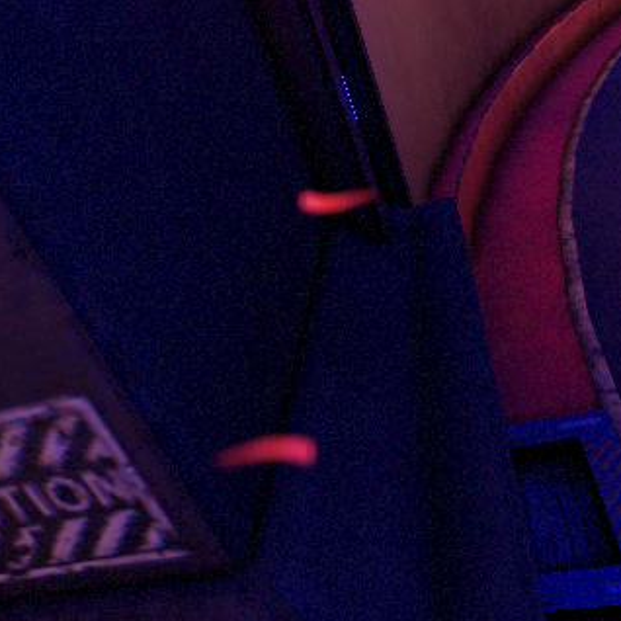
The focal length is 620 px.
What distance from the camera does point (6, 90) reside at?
1280mm

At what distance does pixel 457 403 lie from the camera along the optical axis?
285 centimetres

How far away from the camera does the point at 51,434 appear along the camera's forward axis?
5.17 feet

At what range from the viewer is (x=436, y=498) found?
239 cm

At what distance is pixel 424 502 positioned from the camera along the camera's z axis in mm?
2341

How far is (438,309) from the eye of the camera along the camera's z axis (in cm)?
355

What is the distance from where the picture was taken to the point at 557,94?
1904 centimetres

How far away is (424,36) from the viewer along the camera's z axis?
13.7m

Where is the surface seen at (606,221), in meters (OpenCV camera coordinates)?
(5.67, -1.70, 12.01)

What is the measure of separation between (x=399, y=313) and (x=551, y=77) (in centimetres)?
2052

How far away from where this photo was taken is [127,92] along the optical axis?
1.77 meters

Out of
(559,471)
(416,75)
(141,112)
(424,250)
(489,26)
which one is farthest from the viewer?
(489,26)

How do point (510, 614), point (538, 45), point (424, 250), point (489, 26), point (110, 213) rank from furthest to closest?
point (538, 45) → point (489, 26) → point (424, 250) → point (510, 614) → point (110, 213)

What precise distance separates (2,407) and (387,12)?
1188 centimetres

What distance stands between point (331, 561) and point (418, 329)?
5.44 feet

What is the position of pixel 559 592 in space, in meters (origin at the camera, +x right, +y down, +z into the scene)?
(2.31, 2.62, 5.82)

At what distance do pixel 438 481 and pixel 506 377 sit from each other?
6997 mm

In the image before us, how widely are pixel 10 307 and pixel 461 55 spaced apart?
55.3ft

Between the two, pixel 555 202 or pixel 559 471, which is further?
pixel 555 202

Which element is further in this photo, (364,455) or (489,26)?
(489,26)

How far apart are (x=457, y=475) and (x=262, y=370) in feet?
2.99

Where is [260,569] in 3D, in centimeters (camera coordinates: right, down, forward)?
(-14, 75, 181)

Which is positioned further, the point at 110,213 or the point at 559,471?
the point at 559,471
